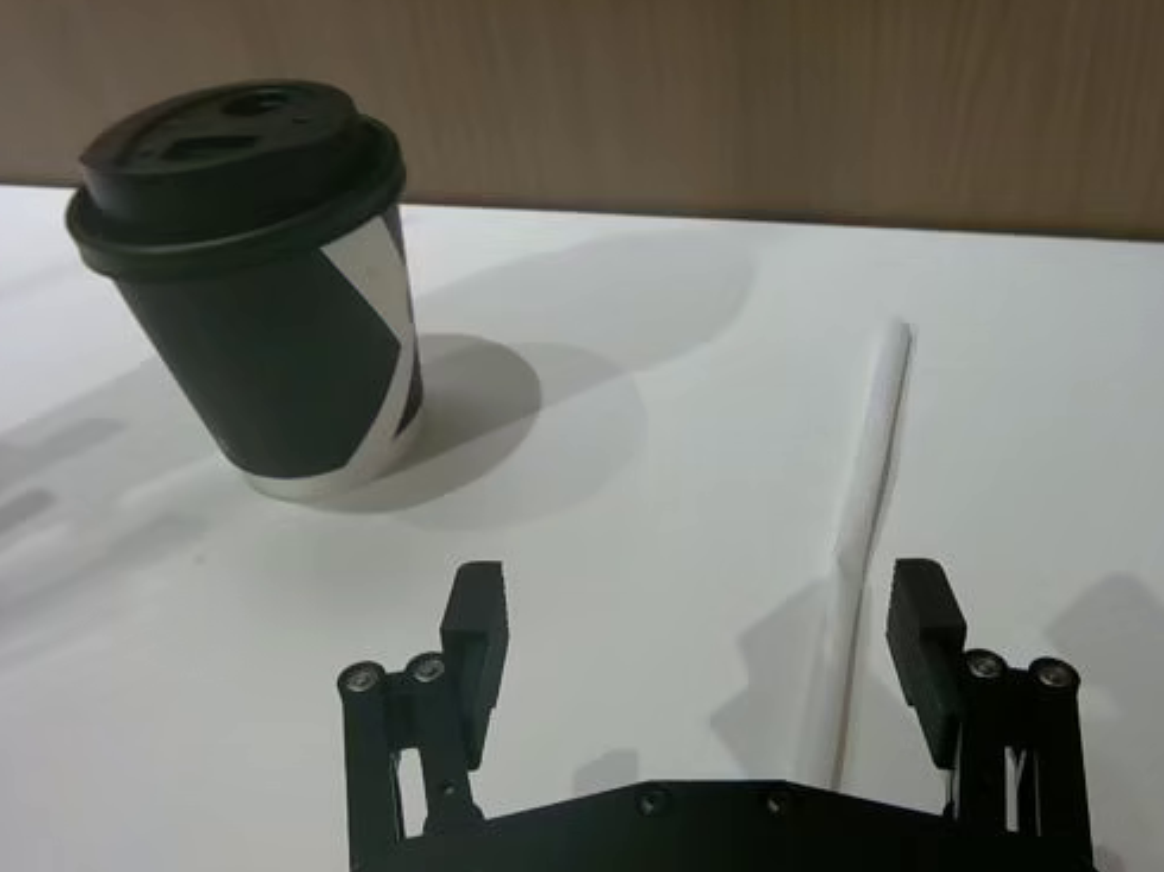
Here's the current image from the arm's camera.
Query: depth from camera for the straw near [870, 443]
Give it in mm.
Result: approx. 295 mm
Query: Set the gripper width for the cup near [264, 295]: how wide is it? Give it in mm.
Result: approx. 73 mm
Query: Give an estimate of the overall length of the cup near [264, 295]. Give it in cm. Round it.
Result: approx. 12 cm
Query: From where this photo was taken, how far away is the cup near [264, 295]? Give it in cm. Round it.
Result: approx. 24 cm
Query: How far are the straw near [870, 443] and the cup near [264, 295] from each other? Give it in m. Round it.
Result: approx. 0.18 m
